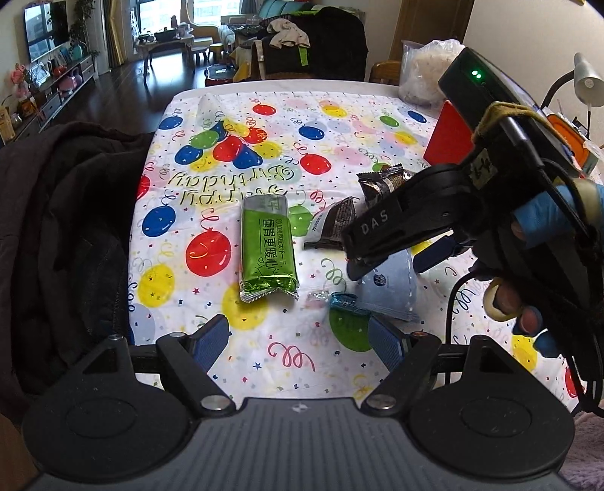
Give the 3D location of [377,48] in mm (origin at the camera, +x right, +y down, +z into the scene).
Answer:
(636, -1652, 1807)

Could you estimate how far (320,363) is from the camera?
202 millimetres

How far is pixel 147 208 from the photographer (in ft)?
0.925

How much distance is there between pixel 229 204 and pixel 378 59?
2.334m

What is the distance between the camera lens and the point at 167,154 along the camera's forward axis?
348mm

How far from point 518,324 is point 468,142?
0.978 feet

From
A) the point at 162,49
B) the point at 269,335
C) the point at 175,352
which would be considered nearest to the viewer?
the point at 175,352

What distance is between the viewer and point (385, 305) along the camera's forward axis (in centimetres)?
22.3

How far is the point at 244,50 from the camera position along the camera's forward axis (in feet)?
5.875

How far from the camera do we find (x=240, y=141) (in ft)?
1.174

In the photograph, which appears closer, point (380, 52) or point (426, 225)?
point (426, 225)

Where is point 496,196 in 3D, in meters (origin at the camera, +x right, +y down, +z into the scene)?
(0.097, -0.027, 0.113)

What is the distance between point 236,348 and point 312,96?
1.648 feet

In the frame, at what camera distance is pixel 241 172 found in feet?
1.089

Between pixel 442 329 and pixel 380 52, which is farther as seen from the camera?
pixel 380 52

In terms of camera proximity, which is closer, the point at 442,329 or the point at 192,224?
the point at 442,329

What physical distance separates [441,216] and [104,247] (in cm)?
47.8

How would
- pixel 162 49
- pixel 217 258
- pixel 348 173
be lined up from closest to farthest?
pixel 217 258, pixel 348 173, pixel 162 49

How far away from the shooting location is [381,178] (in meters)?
0.254

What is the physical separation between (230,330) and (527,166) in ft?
0.717

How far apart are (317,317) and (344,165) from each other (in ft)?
0.728

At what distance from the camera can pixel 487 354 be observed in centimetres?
7.7

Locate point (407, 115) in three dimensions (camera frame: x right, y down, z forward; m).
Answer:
(0.227, -0.287, 0.515)
